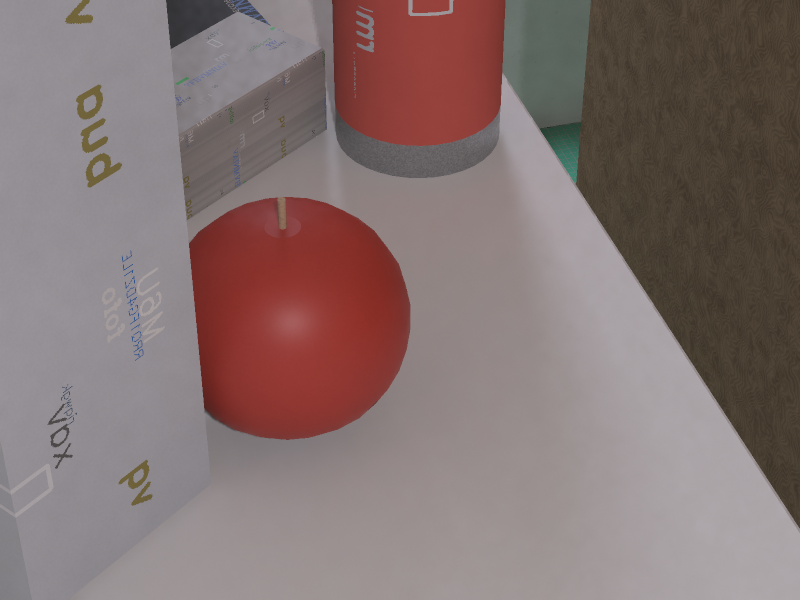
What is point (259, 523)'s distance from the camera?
20.74 inches

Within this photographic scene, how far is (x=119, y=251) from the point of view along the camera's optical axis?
1.499 feet

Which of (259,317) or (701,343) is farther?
(701,343)

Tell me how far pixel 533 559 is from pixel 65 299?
0.163 metres

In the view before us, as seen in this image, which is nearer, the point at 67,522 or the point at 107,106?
the point at 107,106

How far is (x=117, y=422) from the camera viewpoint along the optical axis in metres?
0.487

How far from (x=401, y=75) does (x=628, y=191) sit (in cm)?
68.8

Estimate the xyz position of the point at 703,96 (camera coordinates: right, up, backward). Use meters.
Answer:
(0.200, 0.134, -1.144)

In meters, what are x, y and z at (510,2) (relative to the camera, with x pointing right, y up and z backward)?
(0.142, 0.382, -2.227)

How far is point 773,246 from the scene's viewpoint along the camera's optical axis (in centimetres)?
108.3

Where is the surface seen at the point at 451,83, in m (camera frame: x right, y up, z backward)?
(0.019, 0.080, -0.644)

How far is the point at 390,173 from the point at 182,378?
0.190 meters

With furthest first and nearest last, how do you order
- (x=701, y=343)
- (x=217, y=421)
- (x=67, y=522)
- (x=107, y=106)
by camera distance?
(x=701, y=343)
(x=217, y=421)
(x=67, y=522)
(x=107, y=106)

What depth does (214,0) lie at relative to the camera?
737mm

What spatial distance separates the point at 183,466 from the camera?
20.56 inches

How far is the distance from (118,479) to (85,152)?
11.1 cm

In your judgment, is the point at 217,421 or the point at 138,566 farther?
the point at 217,421

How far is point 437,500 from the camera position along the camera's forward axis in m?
0.534

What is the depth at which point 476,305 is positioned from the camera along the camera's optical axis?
60.8cm

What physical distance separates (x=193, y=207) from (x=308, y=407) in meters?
0.151

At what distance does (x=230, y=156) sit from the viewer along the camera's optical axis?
650 millimetres

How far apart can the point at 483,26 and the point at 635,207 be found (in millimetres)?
677

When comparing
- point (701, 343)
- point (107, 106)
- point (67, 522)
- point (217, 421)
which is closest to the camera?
point (107, 106)
